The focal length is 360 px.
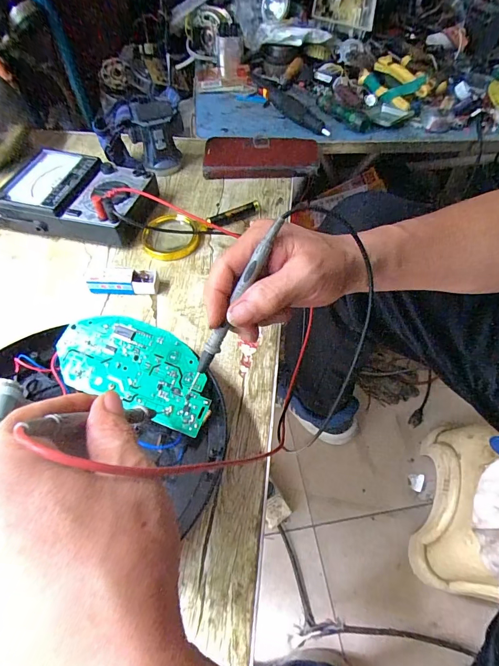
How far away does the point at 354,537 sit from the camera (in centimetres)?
69.1

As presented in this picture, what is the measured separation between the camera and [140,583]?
119 mm

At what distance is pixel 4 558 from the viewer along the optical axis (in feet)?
0.375

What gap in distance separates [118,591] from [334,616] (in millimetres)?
672

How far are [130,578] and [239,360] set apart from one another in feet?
0.804

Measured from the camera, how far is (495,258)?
1.086 feet

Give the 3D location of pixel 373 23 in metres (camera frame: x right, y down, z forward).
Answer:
(0.241, -0.602, 0.710)

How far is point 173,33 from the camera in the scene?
753 mm

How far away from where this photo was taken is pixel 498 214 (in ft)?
1.068

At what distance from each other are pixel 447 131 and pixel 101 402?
714 mm

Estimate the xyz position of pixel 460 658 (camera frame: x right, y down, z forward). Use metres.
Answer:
(0.343, 0.529, 0.593)

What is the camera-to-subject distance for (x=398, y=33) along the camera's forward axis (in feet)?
2.419

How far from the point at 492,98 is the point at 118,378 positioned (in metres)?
0.775

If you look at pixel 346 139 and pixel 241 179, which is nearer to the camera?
pixel 241 179

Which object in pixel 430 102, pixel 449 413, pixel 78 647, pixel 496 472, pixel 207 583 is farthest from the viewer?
pixel 449 413

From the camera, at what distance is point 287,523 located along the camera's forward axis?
0.698m

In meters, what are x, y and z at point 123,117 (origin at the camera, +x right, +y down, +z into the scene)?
(-0.162, -0.276, 0.467)

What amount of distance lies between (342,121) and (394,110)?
0.354ft

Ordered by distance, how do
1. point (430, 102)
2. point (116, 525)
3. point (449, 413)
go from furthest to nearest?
point (449, 413), point (430, 102), point (116, 525)

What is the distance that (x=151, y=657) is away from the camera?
0.107m

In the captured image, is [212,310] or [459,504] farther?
[459,504]

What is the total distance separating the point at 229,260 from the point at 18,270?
0.304m

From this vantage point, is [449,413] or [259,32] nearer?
[259,32]
